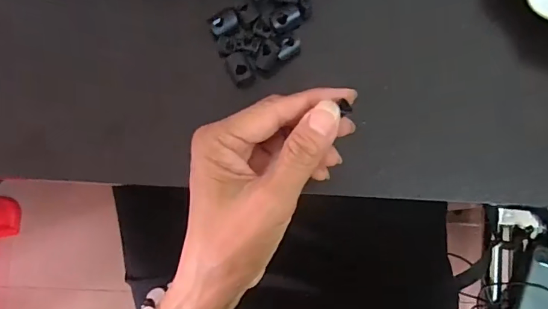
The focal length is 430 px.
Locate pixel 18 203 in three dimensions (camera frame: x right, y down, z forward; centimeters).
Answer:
(-58.3, 11.1, 99.1)

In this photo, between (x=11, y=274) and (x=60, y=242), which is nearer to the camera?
(x=11, y=274)

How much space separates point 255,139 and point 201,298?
88mm

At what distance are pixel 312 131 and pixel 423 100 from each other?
177 mm

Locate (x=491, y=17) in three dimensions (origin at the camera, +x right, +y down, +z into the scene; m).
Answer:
(0.165, -0.104, 0.330)

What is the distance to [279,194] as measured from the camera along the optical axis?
21.5cm

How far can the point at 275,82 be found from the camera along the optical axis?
314 millimetres

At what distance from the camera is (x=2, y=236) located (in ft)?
3.126

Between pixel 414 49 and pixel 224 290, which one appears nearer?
pixel 224 290

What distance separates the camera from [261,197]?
21.4cm

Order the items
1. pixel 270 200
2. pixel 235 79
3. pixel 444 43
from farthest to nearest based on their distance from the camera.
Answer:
pixel 444 43, pixel 235 79, pixel 270 200

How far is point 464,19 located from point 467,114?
74 mm

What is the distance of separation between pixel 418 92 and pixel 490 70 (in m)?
0.056

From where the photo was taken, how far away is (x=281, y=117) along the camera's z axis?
235 mm

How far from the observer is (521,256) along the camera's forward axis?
26.10 inches

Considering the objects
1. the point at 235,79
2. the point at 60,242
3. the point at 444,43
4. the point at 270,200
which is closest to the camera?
the point at 270,200

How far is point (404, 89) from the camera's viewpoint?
0.367 meters

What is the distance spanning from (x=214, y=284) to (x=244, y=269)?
0.69 inches

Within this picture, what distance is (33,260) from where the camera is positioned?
1.021 meters

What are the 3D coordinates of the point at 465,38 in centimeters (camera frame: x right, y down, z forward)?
(15.1, -9.1, 34.2)

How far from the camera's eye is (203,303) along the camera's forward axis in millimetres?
229

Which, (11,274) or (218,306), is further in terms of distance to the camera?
(11,274)

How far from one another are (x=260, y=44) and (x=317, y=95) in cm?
7.7
